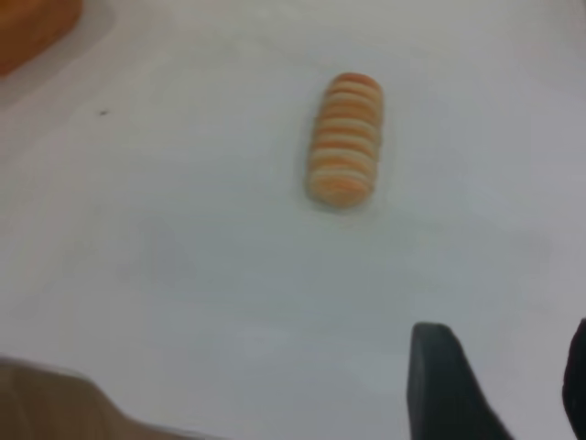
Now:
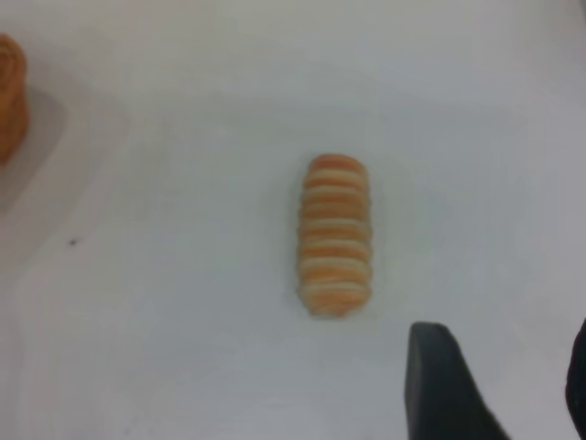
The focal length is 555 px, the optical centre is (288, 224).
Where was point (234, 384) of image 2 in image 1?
[233, 250]
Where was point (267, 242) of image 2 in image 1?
[282, 142]
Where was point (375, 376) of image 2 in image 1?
[367, 265]
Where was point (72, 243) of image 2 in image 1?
[102, 113]
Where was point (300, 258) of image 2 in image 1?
[311, 152]
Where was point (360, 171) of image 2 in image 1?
[378, 90]
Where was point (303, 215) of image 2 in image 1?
[320, 118]
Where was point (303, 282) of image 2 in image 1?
[311, 172]
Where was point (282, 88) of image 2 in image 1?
[315, 25]
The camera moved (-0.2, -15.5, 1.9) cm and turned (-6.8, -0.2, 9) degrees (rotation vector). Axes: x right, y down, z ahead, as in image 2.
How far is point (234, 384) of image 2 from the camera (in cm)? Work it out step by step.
In image 1: (233, 250)
Lens distortion: small
Without the rotation = (233, 250) rotated by (6.8, 0.2, -9) degrees = (234, 192)
Parallax in y = 192 - 384 = -192 px
Pixels from centre = 192 - 224 = -32 px
Depth = (focal length × move down - pixels from centre × move ahead) / parallax = (555 × (-15.5) - (-32) × 1.9) / (-192) = (-8602.5 - (-60.8)) / (-192) = -8541.7 / (-192) = 44.5 cm
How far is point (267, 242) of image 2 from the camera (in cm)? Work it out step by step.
In image 1: (282, 142)
Lens distortion: small
Without the rotation = (282, 142) rotated by (6.8, 0.2, -9) degrees = (265, 75)
Parallax in y = 75 - 242 = -167 px
Pixels from centre = 75 - 224 = -149 px
Depth = (focal length × move down - pixels from centre × move ahead) / parallax = (555 × (-15.5) - (-149) × 1.9) / (-167) = (-8602.5 - (-283.1)) / (-167) = -8319.4 / (-167) = 49.8 cm
